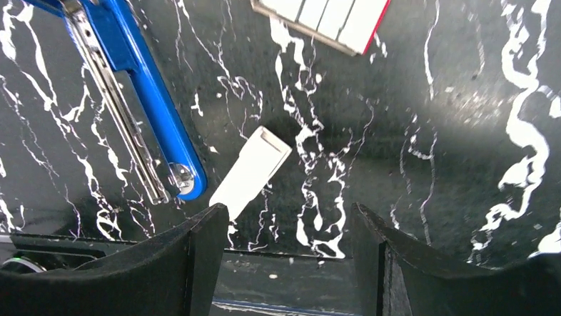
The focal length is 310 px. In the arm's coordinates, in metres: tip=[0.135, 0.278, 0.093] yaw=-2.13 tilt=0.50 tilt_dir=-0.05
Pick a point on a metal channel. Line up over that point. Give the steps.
Metal channel: at (76, 18)
Where the gripper would land: (319, 151)
Gap right in the image ≈ -0.146 m
Gap up in the image ≈ 0.086 m
Image right, in the arm's axes = (cos(yaw), sin(yaw)) = (cos(-2.13), sin(-2.13)) = (-0.531, -0.848)
Image up, in the arm's axes = (-sin(yaw), cos(yaw)) = (0.848, -0.531)
Move = gap right · image right + gap up · image up = -0.146 · (-0.531, -0.848) + 0.086 · (0.848, -0.531) = (0.150, 0.078) m
Target = tip + move = (0.135, 0.278) + (0.150, 0.078) = (0.285, 0.356) m
Length of the move = √(0.150² + 0.078²) = 0.169 m
Already lined up (within 0.02 m)? 0.169 ≥ 0.02, so no
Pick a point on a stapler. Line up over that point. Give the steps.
Stapler: at (99, 21)
Where the gripper would land: (319, 151)
Gap right in the image ≈ -0.134 m
Gap up in the image ≈ 0.085 m
Image right, in the arm's axes = (cos(yaw), sin(yaw)) = (cos(-2.13), sin(-2.13)) = (-0.531, -0.848)
Image up, in the arm's axes = (-sin(yaw), cos(yaw)) = (0.848, -0.531)
Move = gap right · image right + gap up · image up = -0.134 · (-0.531, -0.848) + 0.085 · (0.848, -0.531) = (0.143, 0.068) m
Target = tip + move = (0.135, 0.278) + (0.143, 0.068) = (0.278, 0.346) m
Length of the move = √(0.143² + 0.068²) = 0.158 m
Already lined up (within 0.02 m)? 0.158 ≥ 0.02, so no
